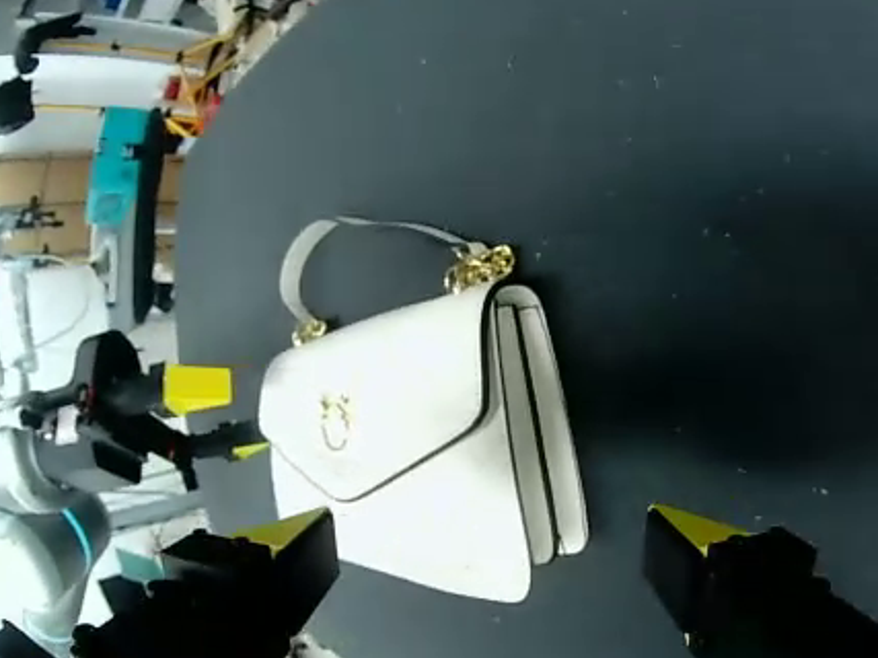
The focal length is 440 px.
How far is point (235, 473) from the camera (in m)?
0.464
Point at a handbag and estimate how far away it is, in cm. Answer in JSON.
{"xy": [414, 418], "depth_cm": 17.7}
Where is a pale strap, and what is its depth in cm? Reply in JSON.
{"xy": [290, 272], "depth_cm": 31.7}
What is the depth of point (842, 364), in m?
0.127
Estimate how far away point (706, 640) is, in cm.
6.7
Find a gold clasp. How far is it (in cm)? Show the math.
Location: (478, 268)
Opposite edges: (447, 273), (512, 253)
Size in the image = sqrt((512 - 447)^2 + (273 - 253)^2) = 68 px
Actual size ≈ 3.3 cm
Depth = focal length * actual size / size in the image = 440 * 3.3 / 68 = 21.4 cm
